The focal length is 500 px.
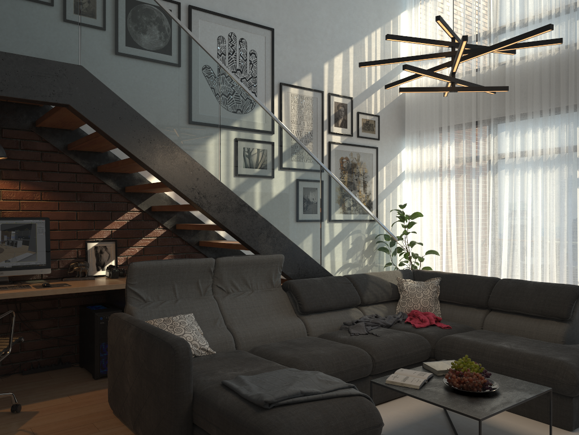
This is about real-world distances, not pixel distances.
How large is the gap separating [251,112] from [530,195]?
3.37 metres

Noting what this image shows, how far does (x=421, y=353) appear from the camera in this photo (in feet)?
11.9

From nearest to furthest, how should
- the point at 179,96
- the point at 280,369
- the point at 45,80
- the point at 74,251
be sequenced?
the point at 280,369 → the point at 45,80 → the point at 179,96 → the point at 74,251

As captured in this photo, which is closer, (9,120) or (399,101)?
(9,120)

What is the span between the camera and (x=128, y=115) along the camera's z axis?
346 cm

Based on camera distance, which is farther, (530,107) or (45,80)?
(530,107)

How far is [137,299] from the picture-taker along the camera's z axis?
11.1 ft

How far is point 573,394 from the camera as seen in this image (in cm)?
295

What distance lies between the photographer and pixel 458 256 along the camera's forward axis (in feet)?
20.8

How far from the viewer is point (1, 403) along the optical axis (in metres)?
3.46

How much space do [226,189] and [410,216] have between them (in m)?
3.30

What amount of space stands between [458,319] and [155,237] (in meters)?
2.88

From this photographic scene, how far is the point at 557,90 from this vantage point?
5.40 metres

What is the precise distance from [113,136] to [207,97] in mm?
830

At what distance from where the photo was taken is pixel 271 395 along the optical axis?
2.29 meters

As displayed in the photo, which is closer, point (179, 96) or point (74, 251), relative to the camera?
point (179, 96)

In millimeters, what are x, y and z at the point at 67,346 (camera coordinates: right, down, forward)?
(-1927, 1122, 4353)

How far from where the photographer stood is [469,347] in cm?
350

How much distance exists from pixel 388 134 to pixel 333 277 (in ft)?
10.3

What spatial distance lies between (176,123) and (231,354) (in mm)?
1715

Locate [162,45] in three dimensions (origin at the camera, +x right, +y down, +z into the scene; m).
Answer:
(-0.93, -1.25, 3.66)

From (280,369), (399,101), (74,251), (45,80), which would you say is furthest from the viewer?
(399,101)

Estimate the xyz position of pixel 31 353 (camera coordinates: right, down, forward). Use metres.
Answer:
(-2.15, 1.13, 4.18)
